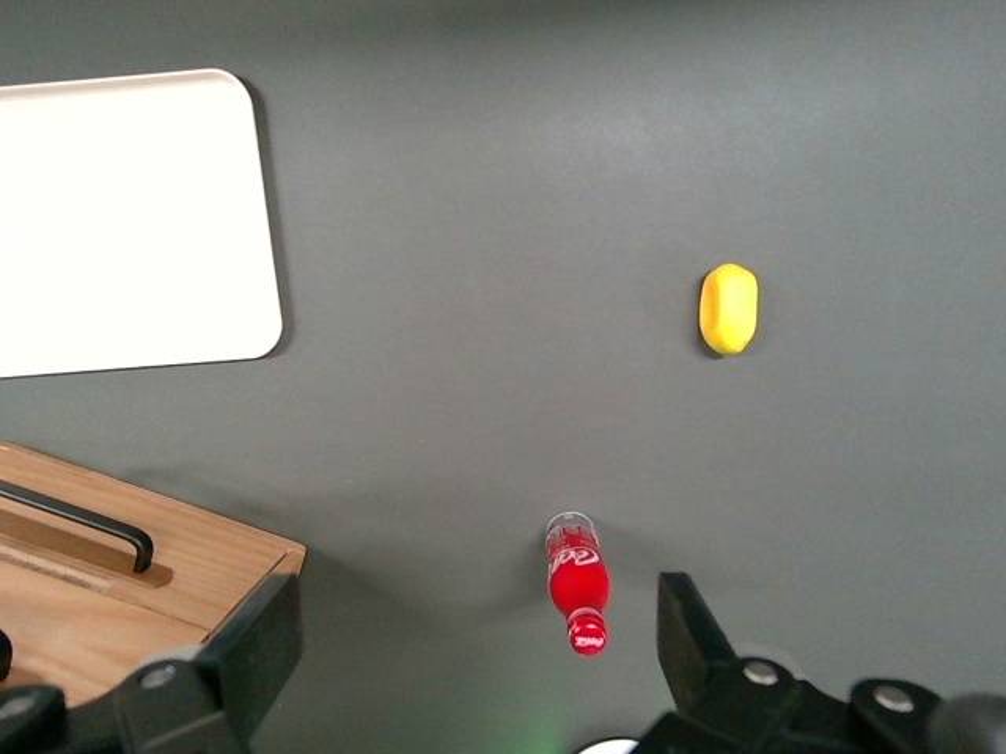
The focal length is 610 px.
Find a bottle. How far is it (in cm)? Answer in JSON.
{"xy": [577, 574], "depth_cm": 49.6}
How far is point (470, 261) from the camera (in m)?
0.577
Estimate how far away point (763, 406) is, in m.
0.603
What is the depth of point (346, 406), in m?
0.599
